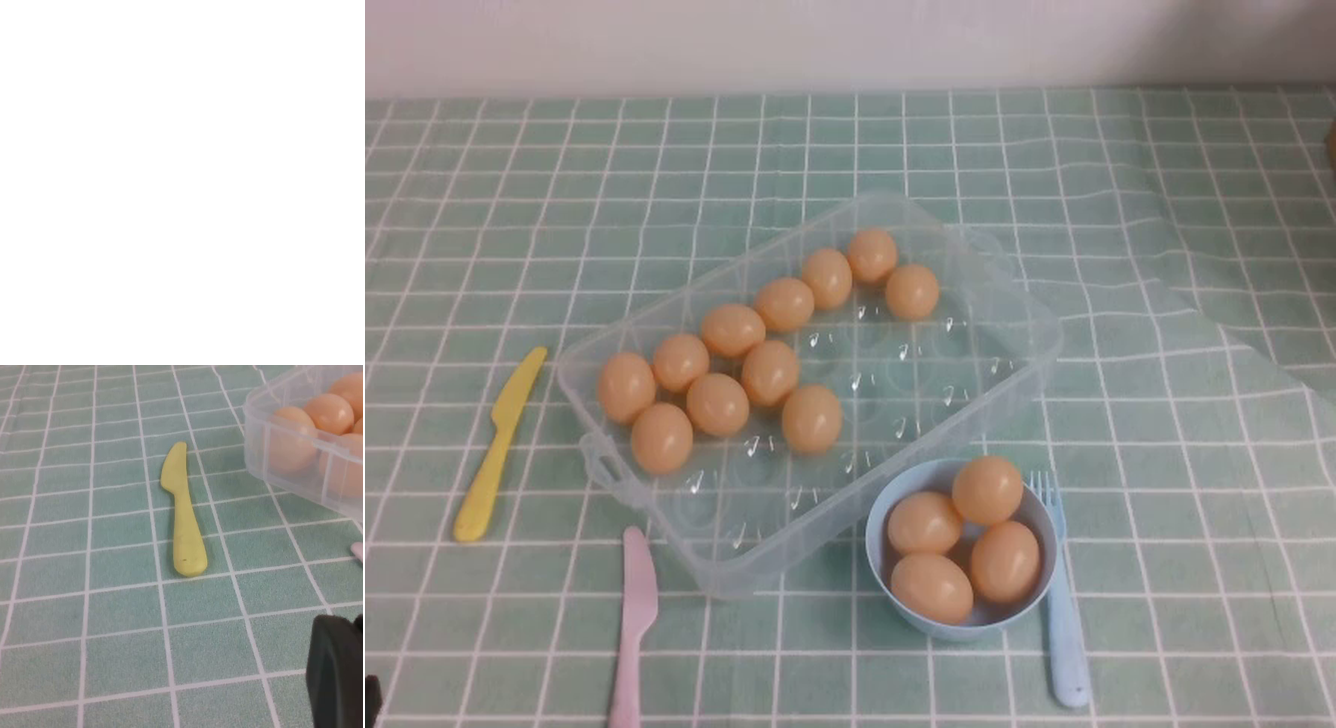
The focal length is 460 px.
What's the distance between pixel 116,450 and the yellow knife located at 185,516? The distance is about 131 millimeters.
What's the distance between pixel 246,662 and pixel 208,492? The distance is about 157 millimeters.
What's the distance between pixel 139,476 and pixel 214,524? The distance is about 90 millimeters.
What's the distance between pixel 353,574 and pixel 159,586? The distance is about 119 millimeters.
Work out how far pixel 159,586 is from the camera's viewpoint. About 289 millimeters from the camera.
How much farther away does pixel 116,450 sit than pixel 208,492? About 61 millimeters further away.
